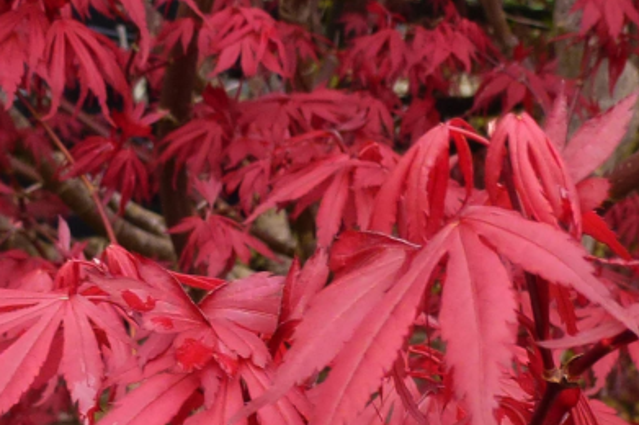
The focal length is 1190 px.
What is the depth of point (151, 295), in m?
0.291
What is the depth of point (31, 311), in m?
0.308
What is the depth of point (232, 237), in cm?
56.4
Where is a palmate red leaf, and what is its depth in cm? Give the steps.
Pixel: (464, 324)
Edges: (252, 406), (563, 232)
Apparent span = sqrt((563 - 252)^2 + (406 - 232)^2) = 356 px
Real span: about 7.3 cm
Distance from the camera = focal length * real span / apparent span = 1190 * 7.3 / 356 = 24.4 cm
